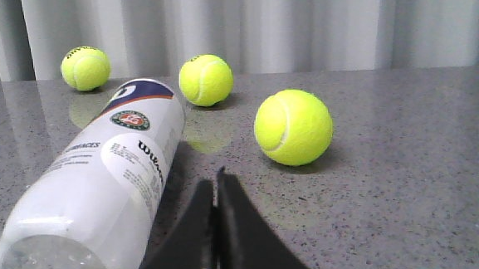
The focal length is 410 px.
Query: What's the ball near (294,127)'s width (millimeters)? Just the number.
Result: 65
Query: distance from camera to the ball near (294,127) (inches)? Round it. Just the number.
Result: 13
